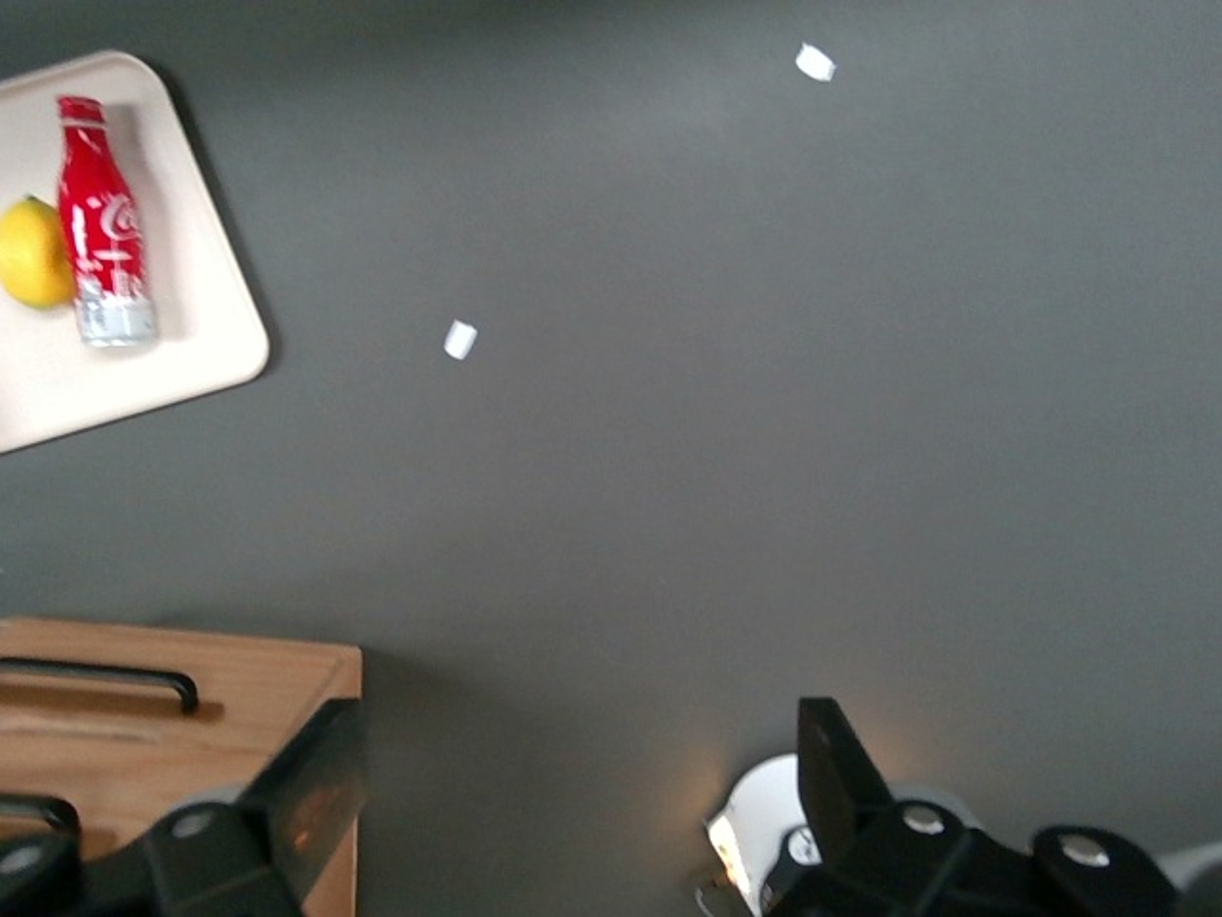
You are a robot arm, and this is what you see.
Operator: Estimate the actual length of the bottle. (Unit: millimeters) Leave out the unit.
Robot: 189
Operator: Give an estimate of the distance between the lemon @ (x=35, y=272) and the bottle @ (x=117, y=316). (Unit: millimeters) Leave out the unit.
Robot: 62
Operator: What's the depth of the bottle in this frame in millimeters? Leave out the unit.
Robot: 607
